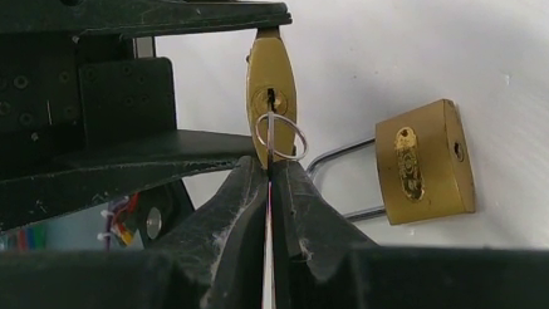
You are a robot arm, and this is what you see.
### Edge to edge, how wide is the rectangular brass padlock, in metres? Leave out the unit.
0.046

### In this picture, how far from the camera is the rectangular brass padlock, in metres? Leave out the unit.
0.244

